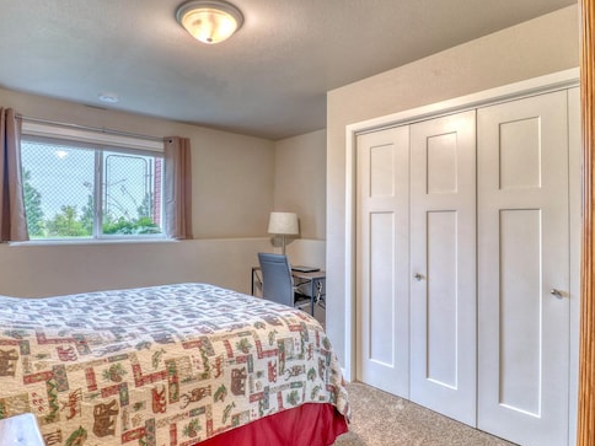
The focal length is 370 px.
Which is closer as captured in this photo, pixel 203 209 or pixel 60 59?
pixel 60 59

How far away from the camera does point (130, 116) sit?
146 inches

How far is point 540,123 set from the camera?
2162 millimetres

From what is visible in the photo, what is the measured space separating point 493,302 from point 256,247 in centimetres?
286

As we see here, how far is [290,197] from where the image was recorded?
15.9 feet

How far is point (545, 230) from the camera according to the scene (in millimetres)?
2150

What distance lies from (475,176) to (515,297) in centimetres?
74

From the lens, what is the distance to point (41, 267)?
10.0 ft

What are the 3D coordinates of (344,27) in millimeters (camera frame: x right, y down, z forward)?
(253, -1077, 2088)

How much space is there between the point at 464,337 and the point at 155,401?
74.3 inches

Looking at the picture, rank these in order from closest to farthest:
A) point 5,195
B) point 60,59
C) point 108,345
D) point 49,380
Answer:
point 49,380, point 108,345, point 60,59, point 5,195

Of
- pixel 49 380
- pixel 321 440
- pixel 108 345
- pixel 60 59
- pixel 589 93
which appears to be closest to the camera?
pixel 589 93

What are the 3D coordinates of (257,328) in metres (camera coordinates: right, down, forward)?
(-0.20, 0.52, 1.84)

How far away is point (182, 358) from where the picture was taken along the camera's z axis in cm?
154

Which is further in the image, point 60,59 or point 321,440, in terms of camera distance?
point 60,59

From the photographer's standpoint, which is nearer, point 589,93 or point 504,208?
point 589,93

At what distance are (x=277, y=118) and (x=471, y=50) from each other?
2.02m

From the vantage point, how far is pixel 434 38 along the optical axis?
2.27m

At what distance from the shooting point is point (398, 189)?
2.78 metres

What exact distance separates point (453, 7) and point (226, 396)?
2160 mm

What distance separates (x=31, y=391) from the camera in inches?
47.2

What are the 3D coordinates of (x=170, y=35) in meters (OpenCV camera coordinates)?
(-0.74, -1.08, 2.09)

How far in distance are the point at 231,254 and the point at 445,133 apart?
8.96ft
